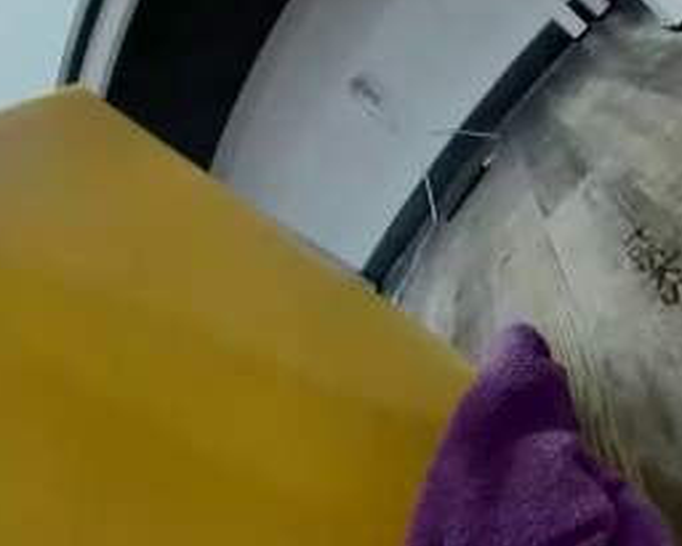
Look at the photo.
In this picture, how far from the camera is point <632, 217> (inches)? I'd say 10.8 inches.
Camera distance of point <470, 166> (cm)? 117.7 centimeters or so.
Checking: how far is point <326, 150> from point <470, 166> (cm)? That's roughly 48.5 centimeters.
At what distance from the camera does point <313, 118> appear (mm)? Looks like 1390 millimeters.
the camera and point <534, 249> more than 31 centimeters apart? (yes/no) Yes.
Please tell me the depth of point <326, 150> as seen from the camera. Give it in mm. It's about 1429 millimeters away.
